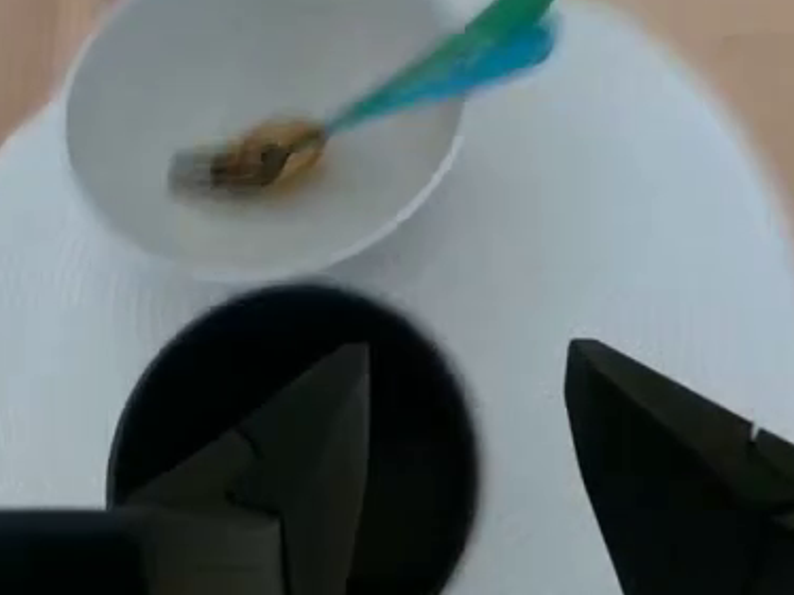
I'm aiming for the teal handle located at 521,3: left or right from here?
Right.
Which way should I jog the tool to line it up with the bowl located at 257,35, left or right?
Left.
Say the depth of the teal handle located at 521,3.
21.8 cm.
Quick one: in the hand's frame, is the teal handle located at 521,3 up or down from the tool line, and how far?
5.3 cm up.
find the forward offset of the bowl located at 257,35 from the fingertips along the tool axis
19.6 cm.
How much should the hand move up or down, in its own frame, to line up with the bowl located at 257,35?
4.0 cm up.
